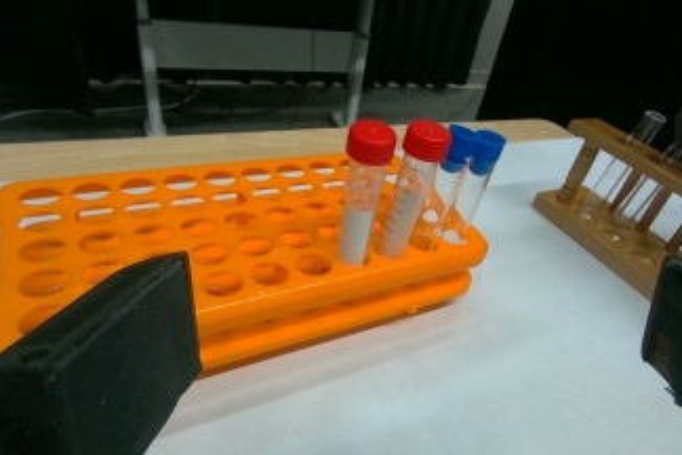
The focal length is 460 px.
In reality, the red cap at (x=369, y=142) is 20mm wide.
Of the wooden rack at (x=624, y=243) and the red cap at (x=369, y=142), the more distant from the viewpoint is the wooden rack.
